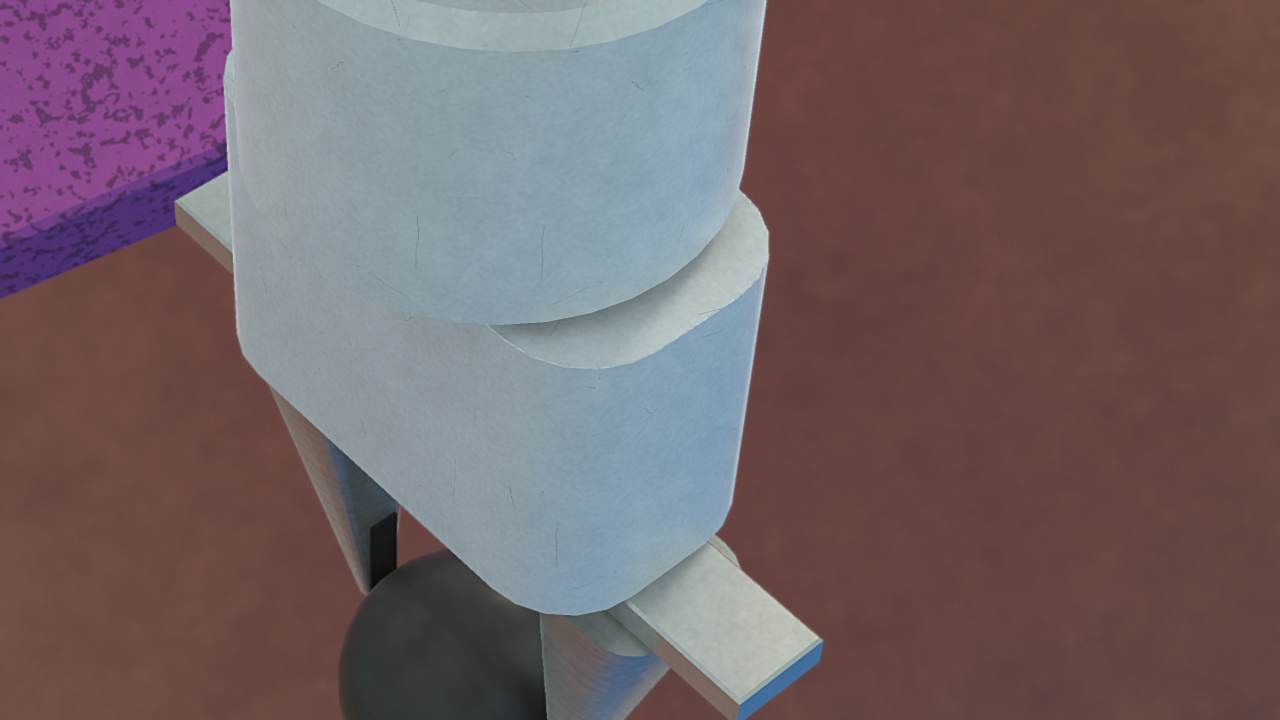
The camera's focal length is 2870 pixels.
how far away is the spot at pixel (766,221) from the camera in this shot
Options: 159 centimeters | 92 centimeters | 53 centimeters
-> 159 centimeters
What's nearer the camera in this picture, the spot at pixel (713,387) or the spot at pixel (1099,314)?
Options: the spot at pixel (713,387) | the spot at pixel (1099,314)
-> the spot at pixel (713,387)
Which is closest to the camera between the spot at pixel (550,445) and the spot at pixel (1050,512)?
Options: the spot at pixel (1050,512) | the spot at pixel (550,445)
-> the spot at pixel (550,445)
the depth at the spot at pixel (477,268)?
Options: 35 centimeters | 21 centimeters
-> 35 centimeters
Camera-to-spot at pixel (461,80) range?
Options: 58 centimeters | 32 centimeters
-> 32 centimeters
